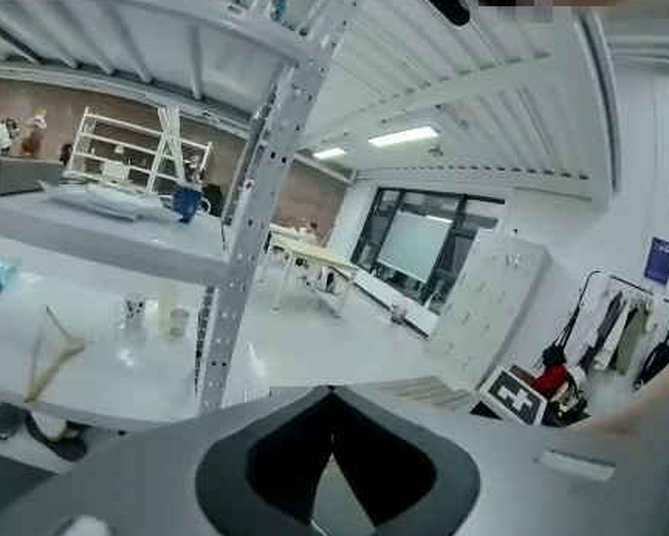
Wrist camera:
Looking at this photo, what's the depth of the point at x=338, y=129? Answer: It's 3.583 meters away.
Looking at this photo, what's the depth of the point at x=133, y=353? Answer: It's 0.543 meters away.
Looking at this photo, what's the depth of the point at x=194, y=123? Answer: It's 4.073 meters away.
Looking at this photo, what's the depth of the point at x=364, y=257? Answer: It's 5.169 meters away.
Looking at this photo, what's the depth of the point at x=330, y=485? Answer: It's 0.643 meters away.
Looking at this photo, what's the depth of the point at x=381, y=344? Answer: It's 2.769 meters away.
